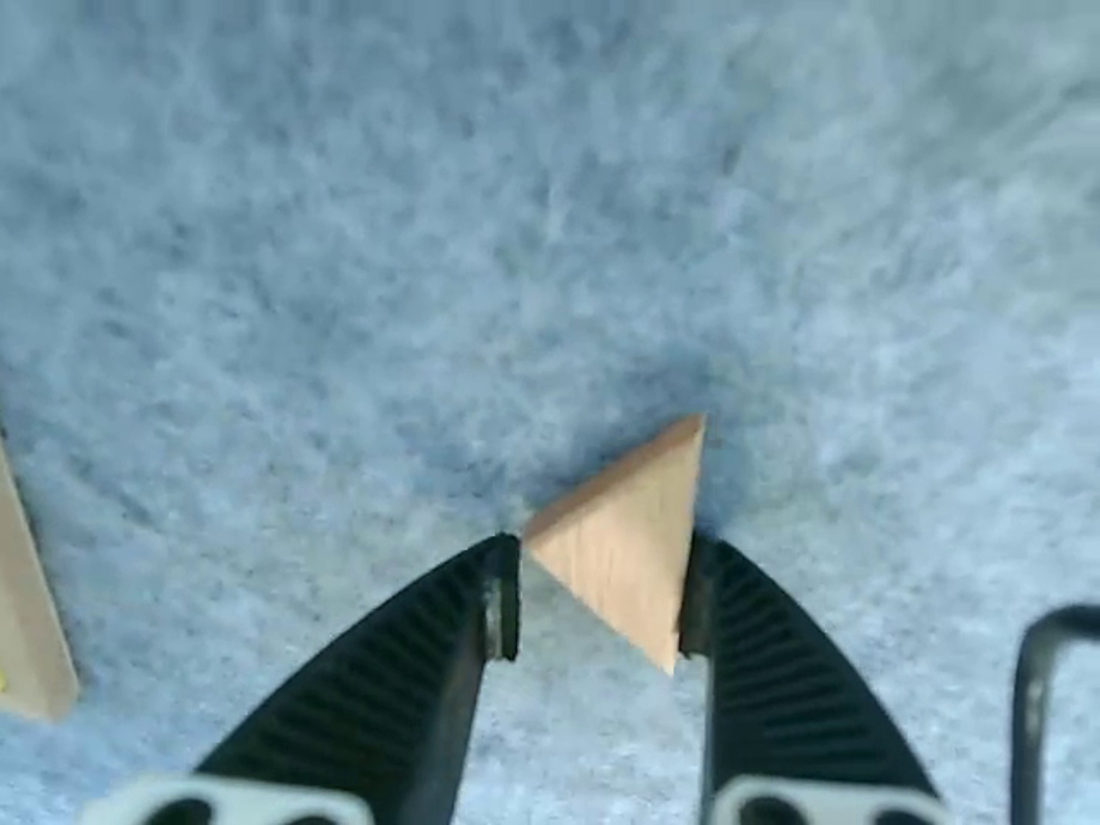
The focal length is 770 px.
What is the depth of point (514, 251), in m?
0.092
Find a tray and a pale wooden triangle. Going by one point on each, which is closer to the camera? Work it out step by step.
Tray: pixel (26, 645), depth ≈ 15.0 cm
Pale wooden triangle: pixel (623, 525), depth ≈ 10.4 cm
Depths: 10.4 < 15.0
Closer to the camera: pale wooden triangle
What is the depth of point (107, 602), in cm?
15.1
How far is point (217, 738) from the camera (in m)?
0.180
